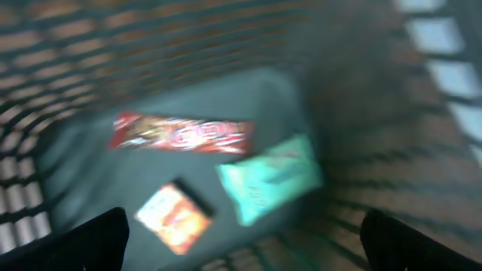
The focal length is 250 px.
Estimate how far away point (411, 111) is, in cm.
21.4
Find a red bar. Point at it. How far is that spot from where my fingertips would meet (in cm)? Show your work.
Where the fingertips would meet: at (240, 222), depth ≈ 9.5 cm
Red bar: at (181, 135), depth ≈ 34.7 cm
Forward = object depth − fingertip depth = 34.7 − 9.5 = 25.2 cm
Right of the fingertips ≈ -8.6 cm
Down from the fingertips ≈ -3.5 cm
Total distance = √(forward² + right² + down²) = √(25.2² + (-8.6)² + (-3.5)²) = 26.9 cm
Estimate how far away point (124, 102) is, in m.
0.324
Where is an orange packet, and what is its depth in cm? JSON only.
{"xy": [175, 218], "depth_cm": 32.3}
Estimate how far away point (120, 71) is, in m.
0.251
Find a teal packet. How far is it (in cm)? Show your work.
Position in the image: (272, 177)
Opposite edges: (230, 197), (316, 162)
Size in pixels = √((316 − 230)² + (197 − 162)²) = 93 px
Real size ≈ 14.1 cm
Depth = focal length × real size ÷ size in pixels = 250 × 14.1 ÷ 93 = 37.9 cm
